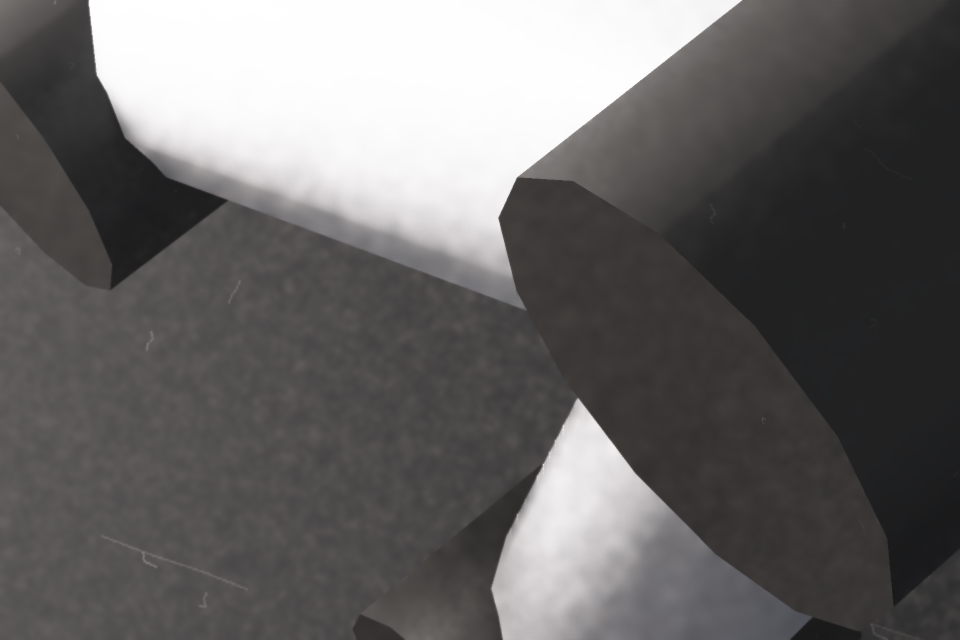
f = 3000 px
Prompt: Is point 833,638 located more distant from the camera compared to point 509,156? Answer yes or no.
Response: Yes

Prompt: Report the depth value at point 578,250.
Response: 450 millimeters

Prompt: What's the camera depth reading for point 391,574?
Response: 905 millimeters

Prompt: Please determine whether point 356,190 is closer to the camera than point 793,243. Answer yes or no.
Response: No

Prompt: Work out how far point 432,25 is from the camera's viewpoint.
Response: 532 millimeters

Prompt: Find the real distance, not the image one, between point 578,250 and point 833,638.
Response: 313 millimeters

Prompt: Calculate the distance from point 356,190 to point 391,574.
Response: 365 millimeters

